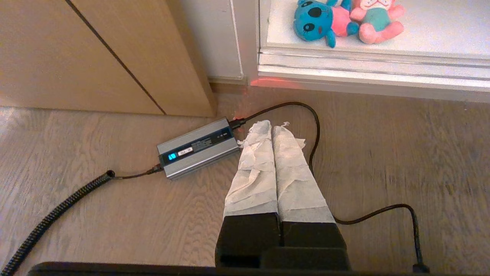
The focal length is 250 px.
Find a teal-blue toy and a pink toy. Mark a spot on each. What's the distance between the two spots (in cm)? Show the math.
Teal-blue toy: pixel (322, 19), depth ≈ 71.4 cm
Pink toy: pixel (376, 12), depth ≈ 71.8 cm
Offset across the image ≈ 16.1 cm
Depth offset = 71.8 - 71.4 = 0.4 cm
Distance = √(offset across the image² + depth offset²) = √(16.1² + 0.4²) = 16.1 cm
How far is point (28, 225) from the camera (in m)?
0.733
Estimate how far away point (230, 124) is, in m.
0.763
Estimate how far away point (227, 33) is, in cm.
61.0
